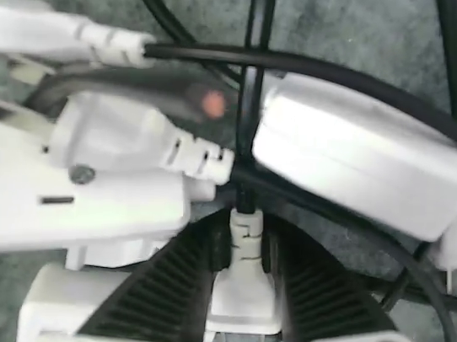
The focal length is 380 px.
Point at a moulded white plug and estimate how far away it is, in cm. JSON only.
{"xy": [241, 294], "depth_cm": 12.2}
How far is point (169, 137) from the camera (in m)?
0.10
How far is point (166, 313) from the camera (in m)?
0.09
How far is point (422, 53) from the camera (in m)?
0.12
